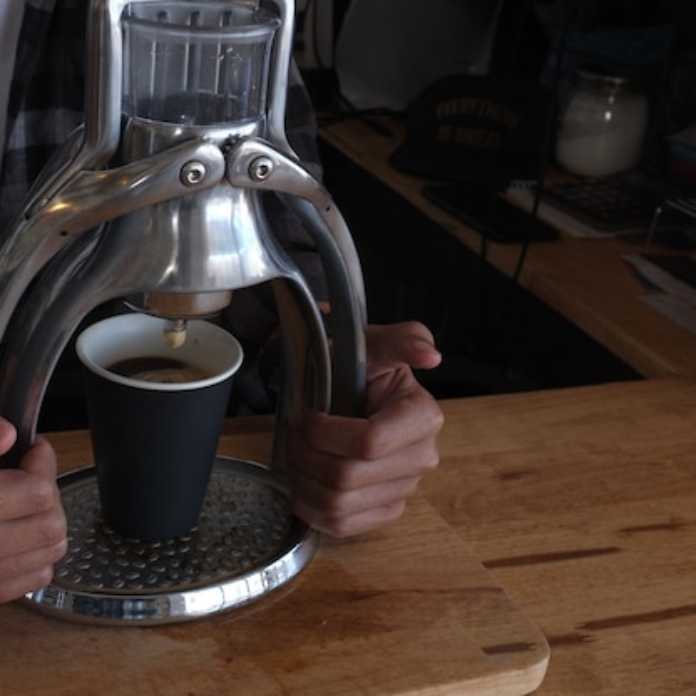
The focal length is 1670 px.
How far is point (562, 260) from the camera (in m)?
1.549
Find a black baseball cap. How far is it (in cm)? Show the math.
Position in the image: (477, 131)
Edges: (392, 153), (552, 117)
Span in the image = √((552 - 392)² + (153 - 117)²) = 164 px
True span ≈ 18.0 cm
Depth = focal length × true span / span in the image = 1670 × 18.0 / 164 = 183.3 cm
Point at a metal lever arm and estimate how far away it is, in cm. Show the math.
Position in the image: (332, 251)
Edges: (255, 138), (362, 409)
Span in the image = √((362 - 255)² + (409 - 138)²) = 291 px
True span ≈ 15.6 cm
Depth = focal length × true span / span in the image = 1670 × 15.6 / 291 = 89.5 cm
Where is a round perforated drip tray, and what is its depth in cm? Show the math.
Position in the image: (183, 564)
Edges: (25, 598), (307, 527)
Span in the image = √((307 - 25)² + (598 - 527)²) = 291 px
True span ≈ 16.3 cm
Depth = focal length × true span / span in the image = 1670 × 16.3 / 291 = 93.5 cm
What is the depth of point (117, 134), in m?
0.816
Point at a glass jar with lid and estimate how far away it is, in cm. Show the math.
Position in the image: (601, 124)
Edges: (586, 176), (616, 76)
Span in the image = √((616 - 586)² + (176 - 76)²) = 104 px
True span ≈ 11.1 cm
Depth = focal length × true span / span in the image = 1670 × 11.1 / 104 = 178.2 cm
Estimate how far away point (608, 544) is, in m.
1.018
